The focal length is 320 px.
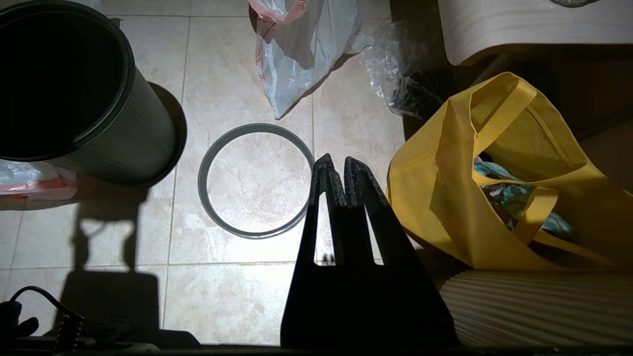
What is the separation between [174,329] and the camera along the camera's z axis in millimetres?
619

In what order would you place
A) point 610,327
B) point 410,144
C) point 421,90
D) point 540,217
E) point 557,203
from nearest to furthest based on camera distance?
point 610,327 → point 540,217 → point 557,203 → point 410,144 → point 421,90

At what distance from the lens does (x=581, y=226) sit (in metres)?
0.494

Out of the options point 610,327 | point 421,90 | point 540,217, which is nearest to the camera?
point 610,327

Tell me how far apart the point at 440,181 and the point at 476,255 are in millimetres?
135

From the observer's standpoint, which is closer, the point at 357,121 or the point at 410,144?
the point at 410,144

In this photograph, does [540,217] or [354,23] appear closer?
[540,217]

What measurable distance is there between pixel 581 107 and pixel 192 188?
2.830ft

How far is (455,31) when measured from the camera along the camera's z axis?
1.286ft

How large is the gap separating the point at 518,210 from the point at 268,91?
562mm

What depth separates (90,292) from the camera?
62.8 centimetres

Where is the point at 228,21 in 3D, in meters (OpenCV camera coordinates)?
(-0.225, -0.398, 0.796)

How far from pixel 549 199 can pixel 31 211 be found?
3.039ft

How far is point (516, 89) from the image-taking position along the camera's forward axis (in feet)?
1.261

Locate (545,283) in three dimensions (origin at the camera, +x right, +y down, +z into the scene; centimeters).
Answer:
(26.5, 12.0, 36.6)

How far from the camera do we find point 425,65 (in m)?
0.733

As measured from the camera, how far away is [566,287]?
0.340 metres

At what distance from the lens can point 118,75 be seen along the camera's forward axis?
1.600 ft

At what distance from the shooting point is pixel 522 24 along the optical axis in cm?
34.9

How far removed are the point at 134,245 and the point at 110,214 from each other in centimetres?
8.7

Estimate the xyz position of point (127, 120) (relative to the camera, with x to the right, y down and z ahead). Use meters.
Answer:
(-0.293, -0.091, 0.487)

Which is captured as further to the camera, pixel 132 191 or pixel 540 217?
pixel 132 191

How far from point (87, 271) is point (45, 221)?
5.65 inches
